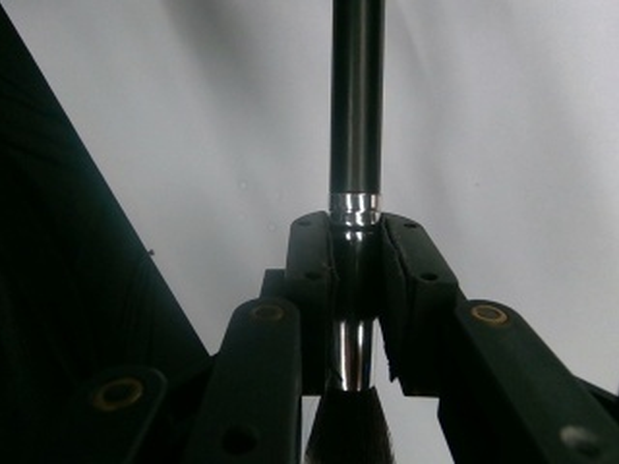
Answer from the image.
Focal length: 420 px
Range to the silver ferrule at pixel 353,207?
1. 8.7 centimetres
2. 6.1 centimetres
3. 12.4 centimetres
1.
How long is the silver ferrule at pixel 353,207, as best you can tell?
1.1 centimetres
